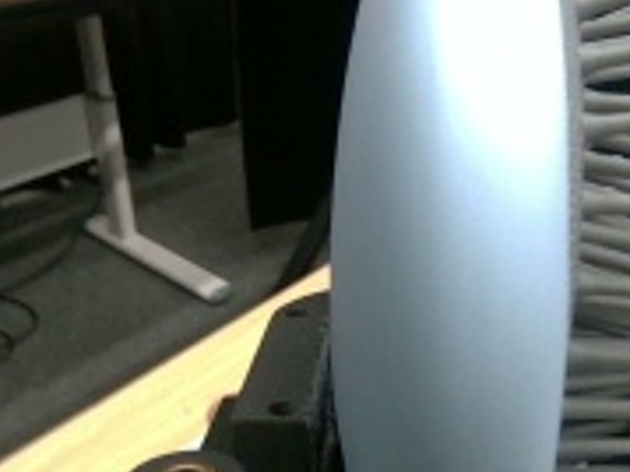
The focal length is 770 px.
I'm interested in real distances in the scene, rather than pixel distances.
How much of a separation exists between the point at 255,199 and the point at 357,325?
1.813 metres

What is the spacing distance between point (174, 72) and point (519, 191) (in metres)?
2.425

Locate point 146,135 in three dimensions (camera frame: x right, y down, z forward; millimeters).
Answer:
(-492, -292, 2384)

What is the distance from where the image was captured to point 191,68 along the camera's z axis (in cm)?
244.9

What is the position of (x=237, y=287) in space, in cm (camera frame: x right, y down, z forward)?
(-17.9, 12.4, 185.5)

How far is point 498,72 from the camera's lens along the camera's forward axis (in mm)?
56

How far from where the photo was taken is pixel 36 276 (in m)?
1.891

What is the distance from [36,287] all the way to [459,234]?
1914 millimetres

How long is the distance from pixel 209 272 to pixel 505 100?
5.954ft

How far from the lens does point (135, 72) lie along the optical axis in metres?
2.280

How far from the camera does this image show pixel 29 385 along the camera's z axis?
155.6 cm

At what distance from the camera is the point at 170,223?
2120mm

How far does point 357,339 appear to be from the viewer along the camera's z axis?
6.2 cm

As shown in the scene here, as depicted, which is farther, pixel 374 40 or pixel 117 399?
pixel 117 399

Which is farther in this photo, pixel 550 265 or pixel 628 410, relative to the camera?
pixel 628 410

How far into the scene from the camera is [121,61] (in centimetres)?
223.3

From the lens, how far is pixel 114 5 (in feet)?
3.906

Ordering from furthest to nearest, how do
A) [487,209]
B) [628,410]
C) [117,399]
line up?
[117,399] → [628,410] → [487,209]

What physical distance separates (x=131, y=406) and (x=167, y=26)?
1922mm

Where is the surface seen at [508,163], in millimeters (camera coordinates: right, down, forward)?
(14, -5, 55)

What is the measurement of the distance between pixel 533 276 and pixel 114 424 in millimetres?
520

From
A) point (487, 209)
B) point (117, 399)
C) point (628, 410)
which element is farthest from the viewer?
point (117, 399)

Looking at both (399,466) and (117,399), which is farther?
(117,399)
